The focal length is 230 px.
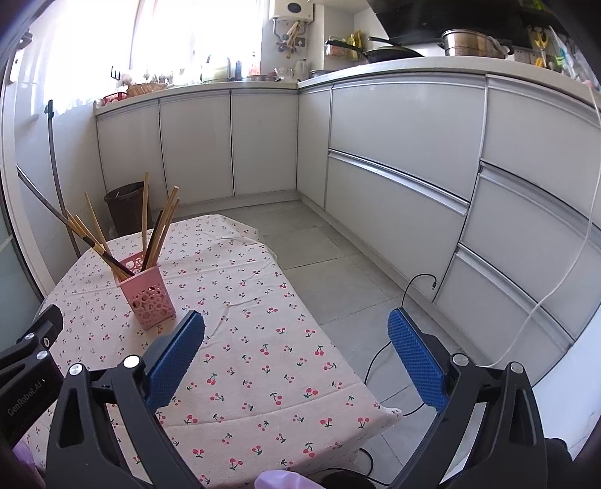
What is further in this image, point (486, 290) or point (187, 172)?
point (187, 172)

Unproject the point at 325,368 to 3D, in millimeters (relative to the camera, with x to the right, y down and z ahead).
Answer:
(38, 158, 276)

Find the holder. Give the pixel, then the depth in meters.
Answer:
(148, 295), 0.296 meters

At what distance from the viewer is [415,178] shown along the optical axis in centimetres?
59.5

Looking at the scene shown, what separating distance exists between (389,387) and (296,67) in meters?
1.99

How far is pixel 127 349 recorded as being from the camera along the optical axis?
0.874ft

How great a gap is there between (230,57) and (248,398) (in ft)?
6.10

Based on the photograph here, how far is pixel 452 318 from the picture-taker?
53.7 cm

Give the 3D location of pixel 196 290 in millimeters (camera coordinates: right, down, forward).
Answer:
(-186, 77, 400)

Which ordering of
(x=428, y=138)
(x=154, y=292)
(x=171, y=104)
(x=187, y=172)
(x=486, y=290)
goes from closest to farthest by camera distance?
(x=154, y=292), (x=486, y=290), (x=428, y=138), (x=171, y=104), (x=187, y=172)

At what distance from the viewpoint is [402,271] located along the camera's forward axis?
2.392 ft

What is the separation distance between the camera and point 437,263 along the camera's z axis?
57.8 cm

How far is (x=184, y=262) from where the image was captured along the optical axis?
1.518 feet

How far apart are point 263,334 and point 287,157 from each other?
1.23 m

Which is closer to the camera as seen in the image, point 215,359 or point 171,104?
point 215,359

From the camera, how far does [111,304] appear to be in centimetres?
34.1

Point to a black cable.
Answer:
(405, 292)

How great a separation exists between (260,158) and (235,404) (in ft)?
4.24

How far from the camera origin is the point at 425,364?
0.232 feet
